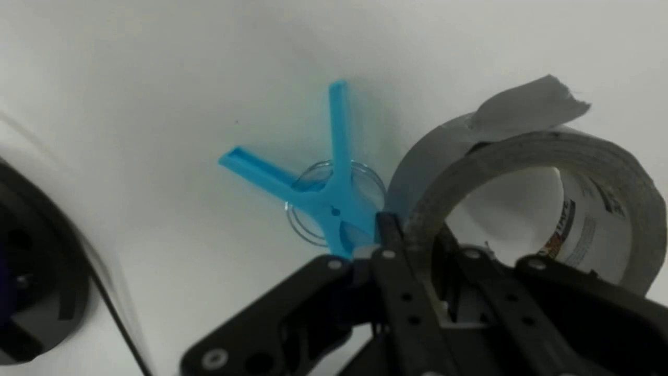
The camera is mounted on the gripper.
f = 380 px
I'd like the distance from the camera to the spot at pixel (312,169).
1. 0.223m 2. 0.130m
1
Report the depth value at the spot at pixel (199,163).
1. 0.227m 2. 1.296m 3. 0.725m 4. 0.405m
1
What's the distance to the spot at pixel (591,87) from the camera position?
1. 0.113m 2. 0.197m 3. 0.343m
2
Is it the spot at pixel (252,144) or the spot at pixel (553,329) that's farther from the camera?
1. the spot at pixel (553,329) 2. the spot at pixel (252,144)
2
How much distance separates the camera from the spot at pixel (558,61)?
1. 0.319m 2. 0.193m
2
